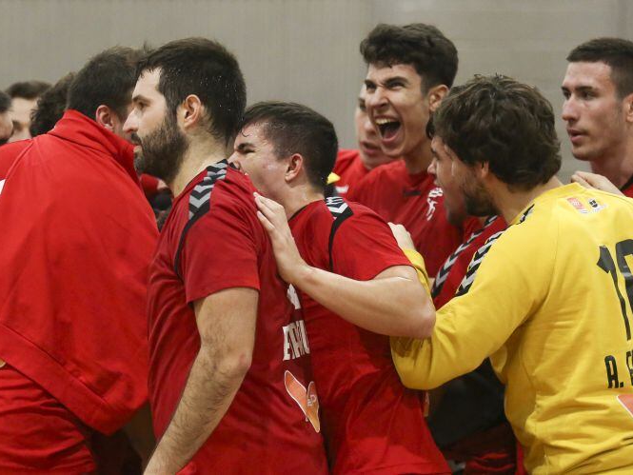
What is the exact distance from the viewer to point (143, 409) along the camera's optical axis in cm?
647

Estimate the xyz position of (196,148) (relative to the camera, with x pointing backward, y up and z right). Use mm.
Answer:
(-5743, 257, -344)

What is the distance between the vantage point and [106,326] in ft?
19.8

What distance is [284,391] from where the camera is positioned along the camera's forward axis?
5355mm

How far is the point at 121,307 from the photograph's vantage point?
607cm

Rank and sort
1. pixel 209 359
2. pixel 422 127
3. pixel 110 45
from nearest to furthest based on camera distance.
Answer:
1. pixel 209 359
2. pixel 422 127
3. pixel 110 45

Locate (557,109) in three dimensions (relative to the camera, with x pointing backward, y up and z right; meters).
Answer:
(-14.25, 0.91, 1.71)

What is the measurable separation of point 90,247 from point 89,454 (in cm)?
66

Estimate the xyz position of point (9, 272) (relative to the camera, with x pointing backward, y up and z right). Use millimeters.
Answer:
(-5928, -104, -909)

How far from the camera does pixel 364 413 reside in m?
5.60

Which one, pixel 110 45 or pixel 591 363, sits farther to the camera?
pixel 110 45

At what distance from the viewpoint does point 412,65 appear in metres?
8.78

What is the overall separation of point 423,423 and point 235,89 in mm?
1127

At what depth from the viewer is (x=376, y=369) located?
5.66 metres

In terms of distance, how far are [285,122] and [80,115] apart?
0.70 metres

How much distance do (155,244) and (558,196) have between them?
126 centimetres

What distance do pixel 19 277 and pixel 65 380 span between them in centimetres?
33

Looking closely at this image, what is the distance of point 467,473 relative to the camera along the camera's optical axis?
681 cm

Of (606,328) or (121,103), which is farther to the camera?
(121,103)

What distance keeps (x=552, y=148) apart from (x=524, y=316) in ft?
2.10

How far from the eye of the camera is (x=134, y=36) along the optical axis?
611 inches

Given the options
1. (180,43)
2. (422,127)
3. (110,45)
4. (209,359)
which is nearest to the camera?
(209,359)
